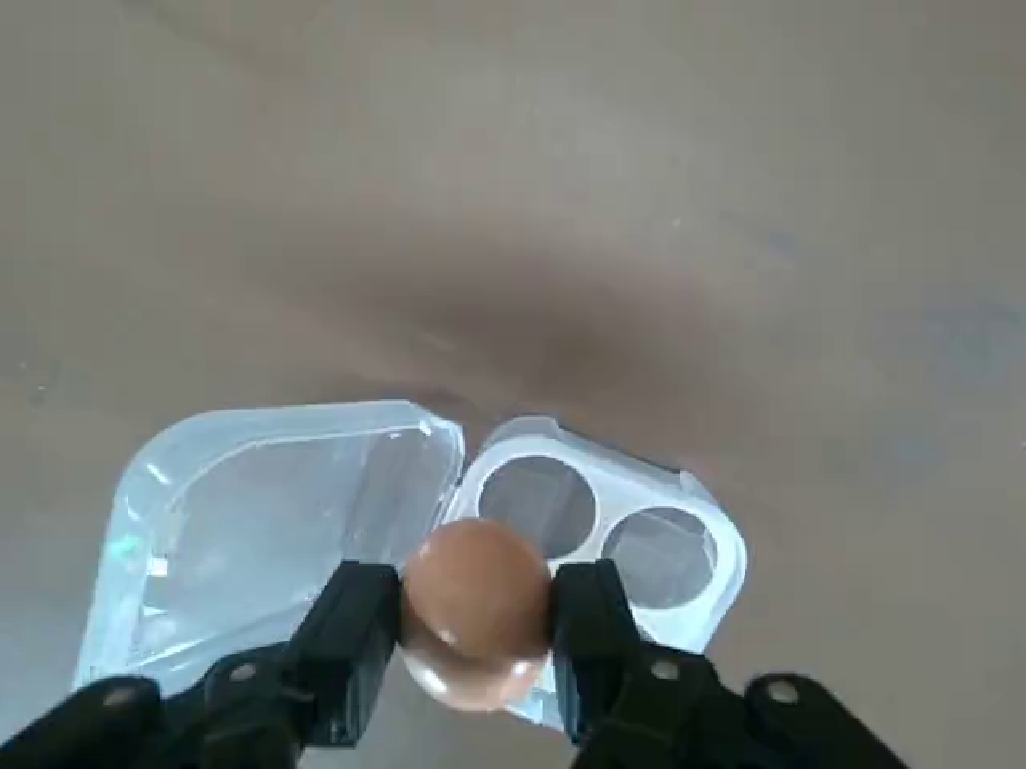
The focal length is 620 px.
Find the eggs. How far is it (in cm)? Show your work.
Position in the image: (475, 620)
Edges: (476, 519), (476, 712)
Size in pixels = 712 − 519 = 193 px
True size ≈ 4.1 cm
Depth = focal length × true size / size in pixels = 620 × 4.1 / 193 = 13.2 cm
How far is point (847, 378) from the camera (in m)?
0.23
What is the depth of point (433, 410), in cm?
24.0
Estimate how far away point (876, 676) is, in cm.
25.9
